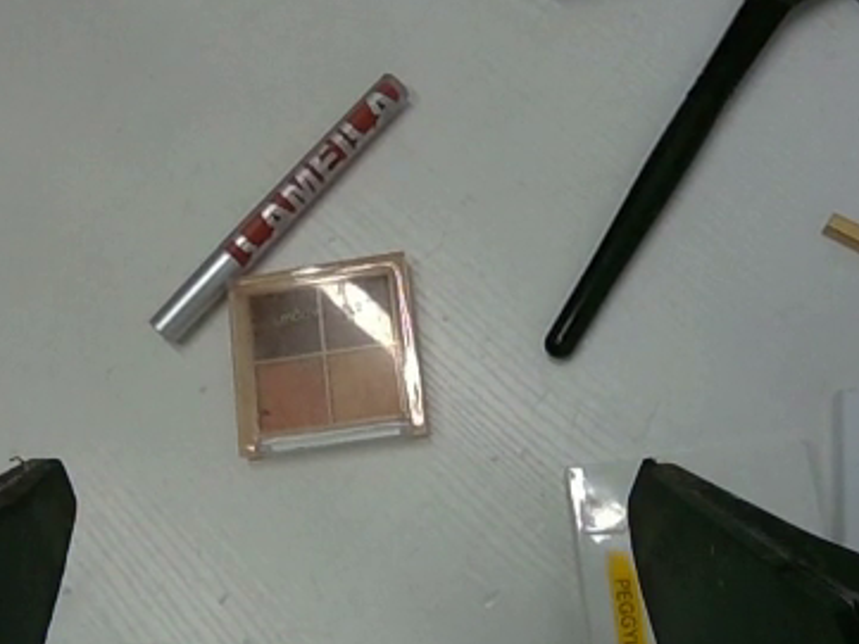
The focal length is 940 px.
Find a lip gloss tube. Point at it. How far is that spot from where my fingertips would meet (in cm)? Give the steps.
Where the fingertips would meet: at (344, 479), depth ~ 14.9 cm
Lip gloss tube: at (334, 155), depth ~ 35.4 cm
Ahead = object depth - fingertip depth = 35.4 - 14.9 = 20.5 cm
Right of the fingertips ~ -0.4 cm
Down from the fingertips ~ -9.3 cm
Straight-line distance = sqrt(ahead**2 + right**2 + down**2) = sqrt(20.5**2 + (-0.4)**2 + (-9.3)**2) = 22.5 cm
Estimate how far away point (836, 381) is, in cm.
30.8
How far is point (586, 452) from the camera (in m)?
0.32
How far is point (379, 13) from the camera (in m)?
0.38
